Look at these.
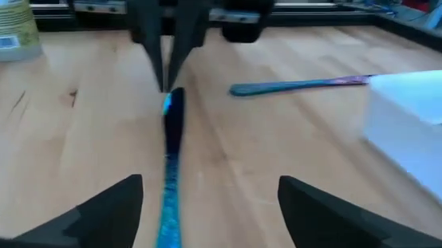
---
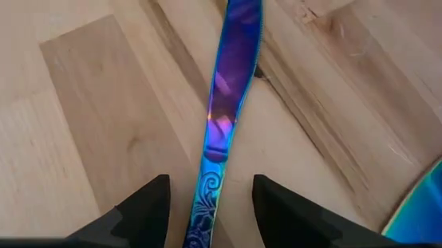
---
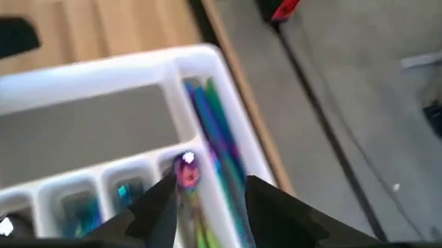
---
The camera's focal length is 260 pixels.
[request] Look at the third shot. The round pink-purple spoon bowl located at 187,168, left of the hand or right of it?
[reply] Left.
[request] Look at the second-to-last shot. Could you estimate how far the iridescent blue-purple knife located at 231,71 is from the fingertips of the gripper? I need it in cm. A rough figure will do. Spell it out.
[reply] Five centimetres.
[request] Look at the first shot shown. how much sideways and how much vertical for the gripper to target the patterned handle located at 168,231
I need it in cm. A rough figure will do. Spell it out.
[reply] Left: two centimetres / down: five centimetres.
